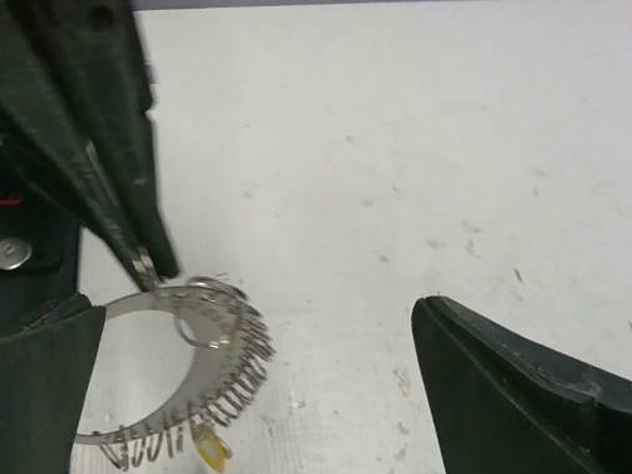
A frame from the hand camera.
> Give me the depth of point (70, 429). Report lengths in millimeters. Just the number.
124
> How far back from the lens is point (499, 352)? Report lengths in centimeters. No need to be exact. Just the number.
10
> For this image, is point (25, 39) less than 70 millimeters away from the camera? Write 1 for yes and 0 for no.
0
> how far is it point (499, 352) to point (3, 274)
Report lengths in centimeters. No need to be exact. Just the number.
40
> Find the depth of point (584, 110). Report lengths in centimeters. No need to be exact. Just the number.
60
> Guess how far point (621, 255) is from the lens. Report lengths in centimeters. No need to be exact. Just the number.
48
